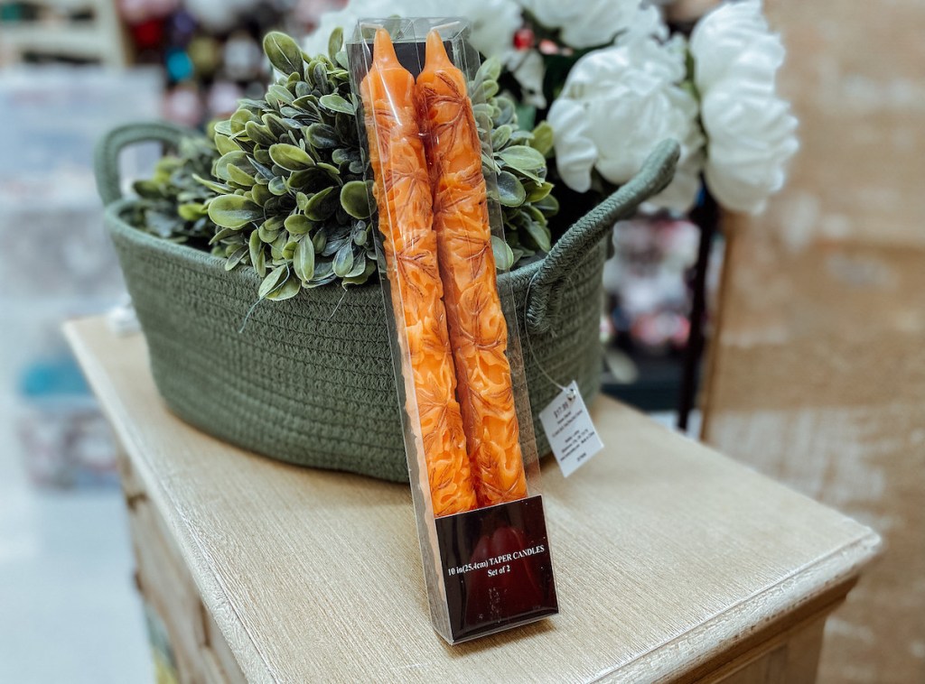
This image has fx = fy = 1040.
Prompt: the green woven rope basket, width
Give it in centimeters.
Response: 22.3 centimetres

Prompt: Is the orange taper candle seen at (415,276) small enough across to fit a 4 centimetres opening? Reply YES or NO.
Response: YES

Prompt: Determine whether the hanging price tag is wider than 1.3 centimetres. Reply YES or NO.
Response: YES

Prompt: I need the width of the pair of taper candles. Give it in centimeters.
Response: 4.3 centimetres

